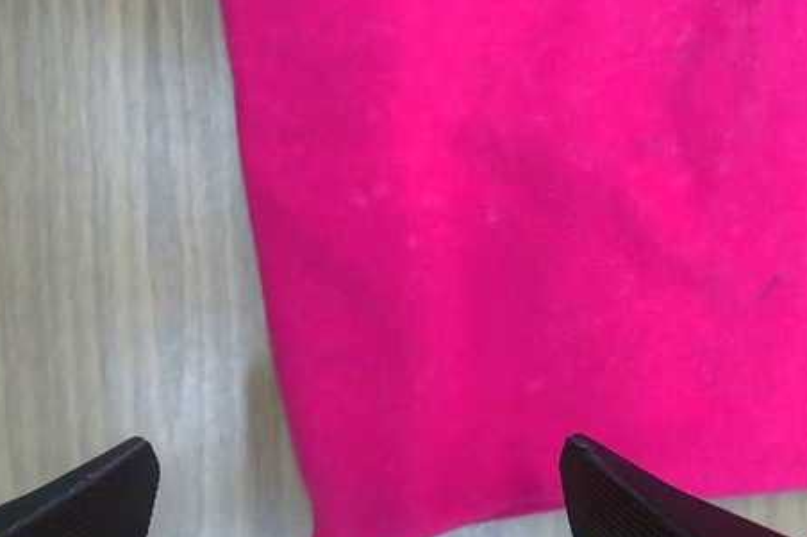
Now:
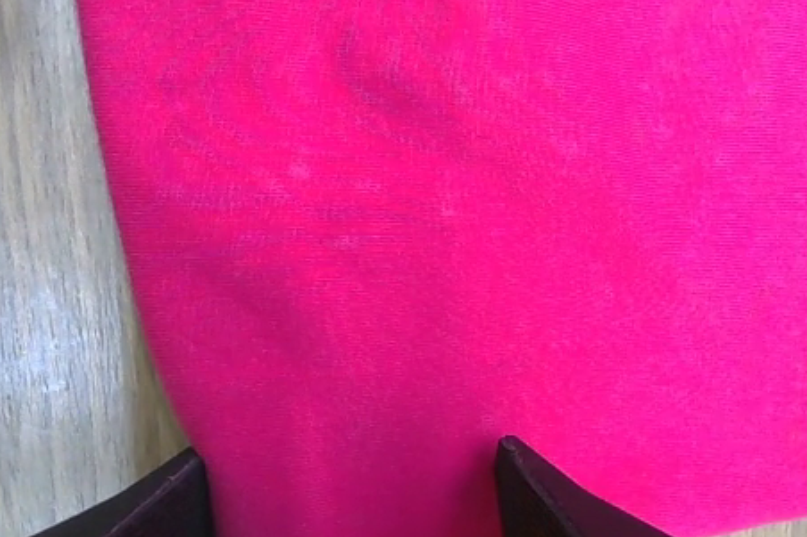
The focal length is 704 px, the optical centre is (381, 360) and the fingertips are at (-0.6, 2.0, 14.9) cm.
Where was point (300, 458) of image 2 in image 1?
[382, 407]
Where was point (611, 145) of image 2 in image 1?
[625, 161]
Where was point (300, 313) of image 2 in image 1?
[379, 293]
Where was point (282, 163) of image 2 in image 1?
[368, 184]
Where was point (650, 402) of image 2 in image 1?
[675, 373]
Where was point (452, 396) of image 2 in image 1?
[502, 364]
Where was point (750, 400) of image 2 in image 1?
[772, 376]
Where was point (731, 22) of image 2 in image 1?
[729, 59]
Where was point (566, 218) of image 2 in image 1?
[590, 220]
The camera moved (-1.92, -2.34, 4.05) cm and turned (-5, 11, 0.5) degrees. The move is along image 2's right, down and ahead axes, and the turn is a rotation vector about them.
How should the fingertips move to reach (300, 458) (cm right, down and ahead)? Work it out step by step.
Match in image 1: (382, 407)
Lens distortion: small
Without the rotation = (382, 407) rotated by (5, -11, -0.5) degrees = (245, 346)
Shift in y = 346 - 458 = -112 px
Pixels from centre = 346 - 360 = -14 px
Depth = (focal length × move down - pixels from centre × move ahead) / shift = (704 × (-2.34) - (-14) × 4.05) / (-112) = (-1647.36 - (-56.7)) / (-112) = -1590.66 / (-112) = 14.2 cm
Right of the camera = (x - centre x) × depth / focal length = (300 - 381) × 14.2 / 704 = -1.6 cm
Down from the camera = (y - centre y) × depth / focal length = (458 - 360) × 14.2 / 704 = 2.0 cm
From the fingertips = (right, down, depth) - fingertips = (-1.6, 2.0, 14.2) - (-0.6, 2.0, 14.9) = (-1.0, 0.0, -0.7) cm
Would the fingertips close on that exact spot? yes
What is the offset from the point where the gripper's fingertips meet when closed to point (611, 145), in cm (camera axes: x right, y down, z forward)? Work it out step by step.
Match in image 1: (625, 161)
Lens distortion: small
Without the rotation = (625, 161) rotated by (5, -11, -0.5) degrees = (484, 102)
Shift in x = 484 - 611 = -127 px
Pixels from centre = 484 - 381 = 103 px
Depth = (focal length × move right - pixels from centre × move ahead) / shift = (704 × (-1.92) - 103 × 4.05) / (-127) = (-1351.68 - 417.15) / (-127) = -1768.83 / (-127) = 13.9 cm
Right of the camera = (x - centre x) × depth / focal length = (611 - 381) × 13.9 / 704 = 4.5 cm
Down from the camera = (y - centre y) × depth / focal length = (145 - 360) × 13.9 / 704 = -4.2 cm
From the fingertips = (right, down, depth) - fingertips = (4.5, -4.2, 13.9) - (-0.6, 2.0, 14.9) = (5.1, -6.2, -1.0) cm
Would the fingertips close on that exact spot? no
